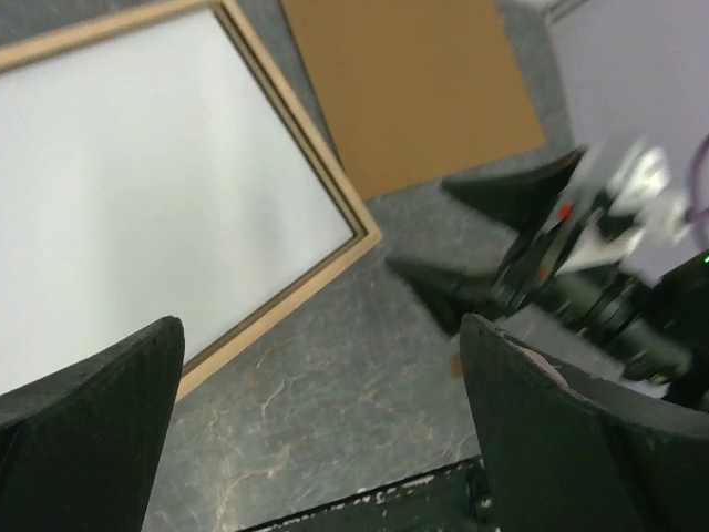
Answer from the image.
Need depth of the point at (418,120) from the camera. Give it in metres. 0.660 metres
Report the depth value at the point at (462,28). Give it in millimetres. 747 millimetres
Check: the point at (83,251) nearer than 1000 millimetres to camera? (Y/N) Y
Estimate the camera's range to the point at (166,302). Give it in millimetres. 442 millimetres
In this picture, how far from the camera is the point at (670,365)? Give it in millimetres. 325 millimetres
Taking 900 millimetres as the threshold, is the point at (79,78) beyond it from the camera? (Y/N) N
